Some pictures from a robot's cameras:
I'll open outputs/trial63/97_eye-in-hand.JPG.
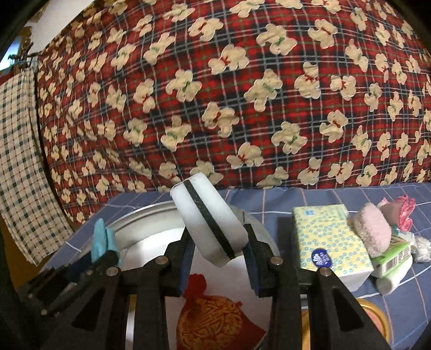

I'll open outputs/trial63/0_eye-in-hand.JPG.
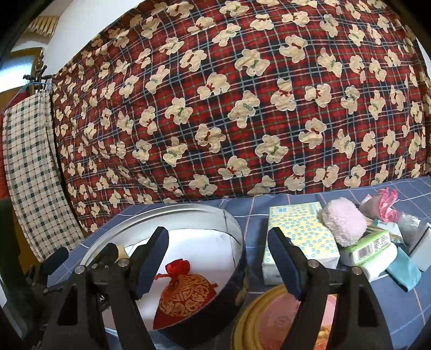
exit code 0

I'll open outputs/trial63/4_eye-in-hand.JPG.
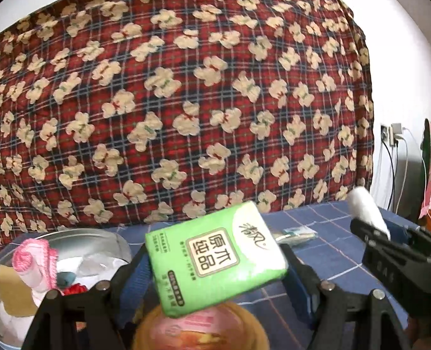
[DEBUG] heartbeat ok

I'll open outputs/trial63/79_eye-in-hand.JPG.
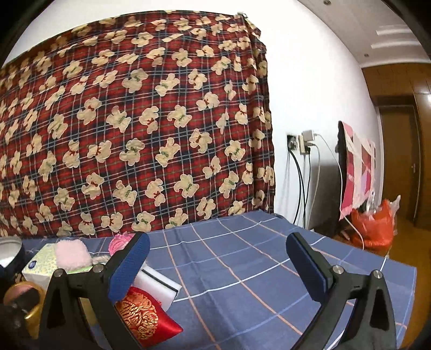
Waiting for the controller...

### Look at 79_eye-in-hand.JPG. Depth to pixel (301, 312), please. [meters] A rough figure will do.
Approx. 0.15 m.

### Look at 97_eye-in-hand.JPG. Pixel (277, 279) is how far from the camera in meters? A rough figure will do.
Approx. 0.06 m.

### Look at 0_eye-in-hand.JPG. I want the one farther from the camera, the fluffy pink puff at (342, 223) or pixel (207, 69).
Pixel (207, 69).

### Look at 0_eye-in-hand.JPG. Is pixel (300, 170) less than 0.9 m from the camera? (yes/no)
Yes.

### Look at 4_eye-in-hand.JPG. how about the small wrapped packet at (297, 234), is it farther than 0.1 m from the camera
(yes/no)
Yes.

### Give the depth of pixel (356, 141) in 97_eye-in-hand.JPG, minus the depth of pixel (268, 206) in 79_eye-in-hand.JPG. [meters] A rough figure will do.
-0.33 m.

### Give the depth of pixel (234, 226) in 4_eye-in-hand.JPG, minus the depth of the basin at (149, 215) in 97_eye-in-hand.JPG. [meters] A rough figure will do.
-0.17 m.

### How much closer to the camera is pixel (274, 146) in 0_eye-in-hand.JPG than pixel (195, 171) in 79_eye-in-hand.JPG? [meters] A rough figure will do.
0.14 m.

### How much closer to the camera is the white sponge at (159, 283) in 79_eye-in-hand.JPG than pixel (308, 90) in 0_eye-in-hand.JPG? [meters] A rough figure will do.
0.12 m.

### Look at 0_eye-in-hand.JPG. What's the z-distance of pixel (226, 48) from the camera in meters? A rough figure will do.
Approx. 0.28 m.

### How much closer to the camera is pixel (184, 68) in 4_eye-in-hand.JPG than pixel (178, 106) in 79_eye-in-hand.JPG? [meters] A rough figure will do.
0.07 m.

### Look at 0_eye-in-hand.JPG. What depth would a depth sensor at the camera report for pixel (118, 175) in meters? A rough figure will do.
Approx. 0.54 m.

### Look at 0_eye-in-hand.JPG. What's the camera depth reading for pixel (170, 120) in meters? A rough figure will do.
Approx. 0.38 m.

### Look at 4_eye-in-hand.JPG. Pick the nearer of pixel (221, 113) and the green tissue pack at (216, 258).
The green tissue pack at (216, 258).

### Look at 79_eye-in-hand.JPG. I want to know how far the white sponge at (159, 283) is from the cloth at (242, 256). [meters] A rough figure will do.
Approx. 0.20 m.

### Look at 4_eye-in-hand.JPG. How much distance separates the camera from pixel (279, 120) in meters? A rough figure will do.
Approx. 0.48 m.

